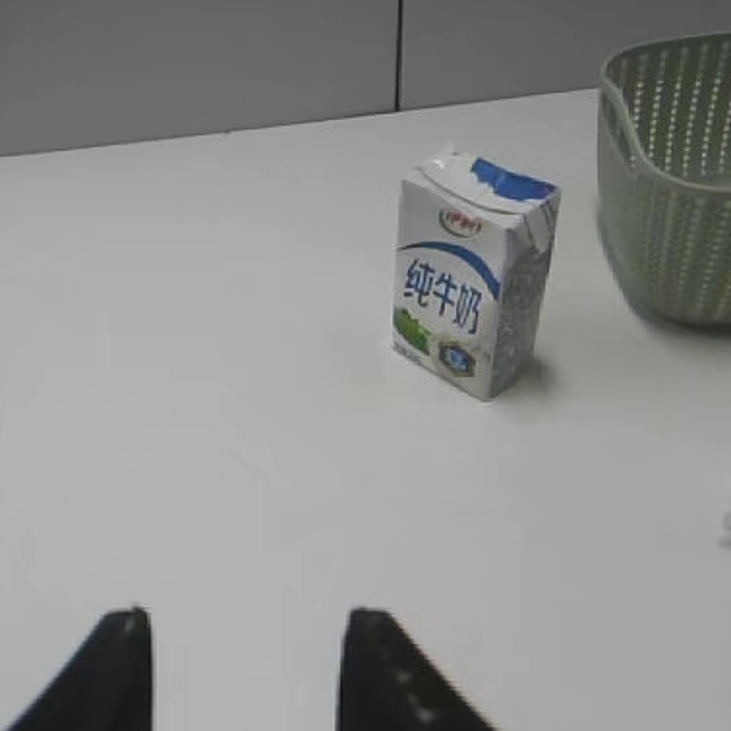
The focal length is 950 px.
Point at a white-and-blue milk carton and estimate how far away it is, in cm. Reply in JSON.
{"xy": [472, 275], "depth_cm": 42.4}
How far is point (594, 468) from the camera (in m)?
0.440
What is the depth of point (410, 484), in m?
0.444
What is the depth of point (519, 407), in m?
0.473
